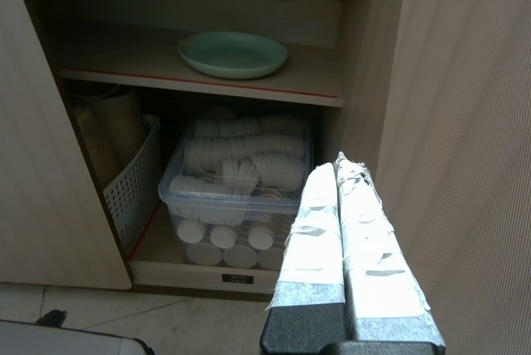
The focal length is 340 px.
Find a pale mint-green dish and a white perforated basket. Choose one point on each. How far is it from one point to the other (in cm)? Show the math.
Pale mint-green dish: at (233, 53), depth ≈ 66.7 cm
White perforated basket: at (132, 183), depth ≈ 76.4 cm
Offset across the image ≈ 35.7 cm
Depth offset = 76.4 - 66.7 = 9.7 cm
Distance = √(offset across the image² + depth offset²) = √(35.7² + 9.7²) = 37.0 cm
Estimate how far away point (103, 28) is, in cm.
70.4
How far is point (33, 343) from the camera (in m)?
0.463
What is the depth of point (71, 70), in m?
0.552
